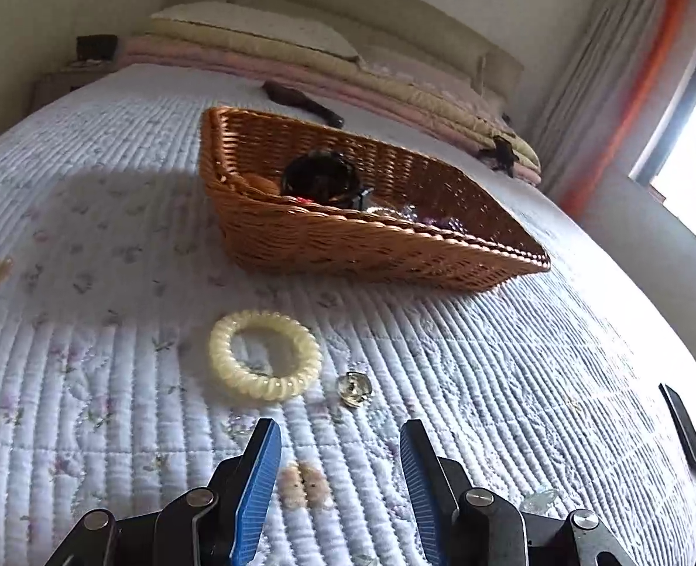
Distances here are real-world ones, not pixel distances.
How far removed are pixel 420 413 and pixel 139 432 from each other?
0.137 m

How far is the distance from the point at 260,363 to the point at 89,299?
0.321ft

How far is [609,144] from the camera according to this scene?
1.598 metres

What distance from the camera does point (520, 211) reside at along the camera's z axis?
2.573ft

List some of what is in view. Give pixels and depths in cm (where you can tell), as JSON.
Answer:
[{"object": "wicker basket", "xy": [352, 244], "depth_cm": 20.7}, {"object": "quilted bed", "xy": [59, 402], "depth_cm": 10.7}, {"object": "cream coil bracelet", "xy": [265, 355]}]

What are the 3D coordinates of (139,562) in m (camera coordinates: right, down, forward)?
(-0.047, 0.059, 0.052)

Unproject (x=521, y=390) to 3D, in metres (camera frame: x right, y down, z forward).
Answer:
(0.127, 0.074, 0.233)

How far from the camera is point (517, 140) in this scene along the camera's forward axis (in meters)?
1.386

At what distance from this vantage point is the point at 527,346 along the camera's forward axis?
282 millimetres

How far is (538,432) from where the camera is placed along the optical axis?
0.671 ft

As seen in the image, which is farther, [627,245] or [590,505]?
[627,245]

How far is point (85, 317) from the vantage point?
14.3cm

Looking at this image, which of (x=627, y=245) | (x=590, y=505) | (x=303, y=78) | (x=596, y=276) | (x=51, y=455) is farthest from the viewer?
(x=627, y=245)

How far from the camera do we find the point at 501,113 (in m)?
1.864

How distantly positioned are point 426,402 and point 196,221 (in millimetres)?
194

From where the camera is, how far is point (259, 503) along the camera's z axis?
80 millimetres

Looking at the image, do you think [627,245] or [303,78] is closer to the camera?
[303,78]

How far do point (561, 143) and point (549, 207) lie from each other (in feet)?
3.562
